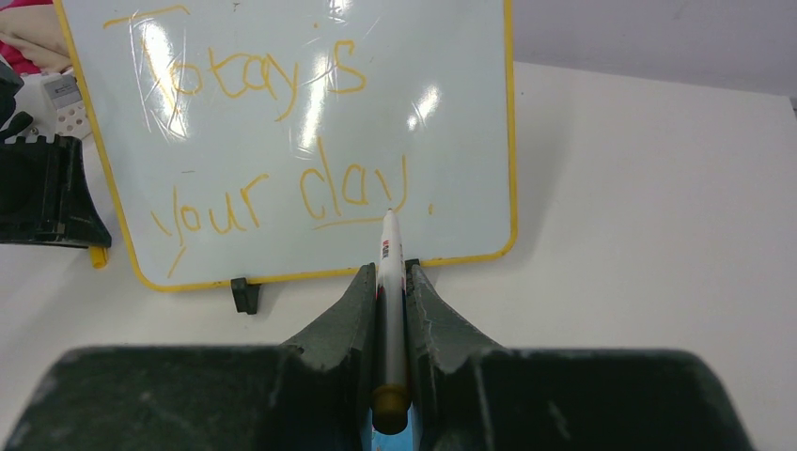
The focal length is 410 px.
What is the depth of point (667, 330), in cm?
34.6
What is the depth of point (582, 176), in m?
0.461
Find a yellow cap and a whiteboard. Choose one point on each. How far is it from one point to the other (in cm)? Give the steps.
Yellow cap: at (391, 395), depth ≈ 9.1 cm
Whiteboard: at (300, 115), depth ≈ 33.3 cm
Gap across the image ≈ 15.1 cm
Depth gap = 33.3 - 9.1 = 24.2 cm
Total distance = √(gap across the image² + depth gap²) = √(15.1² + 24.2²) = 28.5 cm
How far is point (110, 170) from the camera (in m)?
0.343
